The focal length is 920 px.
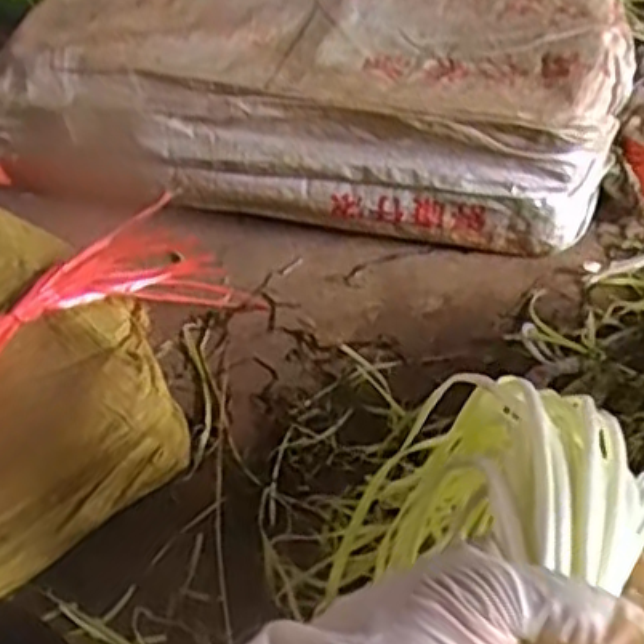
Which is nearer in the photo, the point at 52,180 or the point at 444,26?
the point at 444,26

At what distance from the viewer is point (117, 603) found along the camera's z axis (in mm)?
732

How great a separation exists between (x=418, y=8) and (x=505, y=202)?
0.264m

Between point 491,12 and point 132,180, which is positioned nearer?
point 491,12

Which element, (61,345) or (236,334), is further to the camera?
(236,334)

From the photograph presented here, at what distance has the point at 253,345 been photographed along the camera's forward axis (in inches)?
35.93

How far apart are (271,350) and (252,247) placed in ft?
0.521

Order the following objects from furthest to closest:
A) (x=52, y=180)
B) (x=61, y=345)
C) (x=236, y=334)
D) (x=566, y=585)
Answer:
(x=52, y=180) → (x=236, y=334) → (x=61, y=345) → (x=566, y=585)

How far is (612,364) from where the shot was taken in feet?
2.610

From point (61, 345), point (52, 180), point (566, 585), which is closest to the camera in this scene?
point (566, 585)

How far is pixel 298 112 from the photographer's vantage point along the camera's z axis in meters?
0.925

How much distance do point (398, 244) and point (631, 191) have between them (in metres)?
0.269

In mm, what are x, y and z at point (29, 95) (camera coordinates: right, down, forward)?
(-312, -242, 981)

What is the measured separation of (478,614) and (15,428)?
0.508m

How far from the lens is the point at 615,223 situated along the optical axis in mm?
1003

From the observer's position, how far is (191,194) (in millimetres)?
993

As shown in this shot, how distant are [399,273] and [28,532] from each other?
467 mm

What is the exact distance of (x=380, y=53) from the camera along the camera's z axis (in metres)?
0.965

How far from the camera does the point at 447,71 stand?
934 mm

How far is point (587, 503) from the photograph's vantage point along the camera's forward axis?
0.338 m

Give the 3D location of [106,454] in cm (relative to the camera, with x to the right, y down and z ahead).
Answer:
(-16.1, 9.9, 68.1)

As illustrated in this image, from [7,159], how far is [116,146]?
0.417ft

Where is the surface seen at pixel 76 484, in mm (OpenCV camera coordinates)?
(-186, 123, 688)
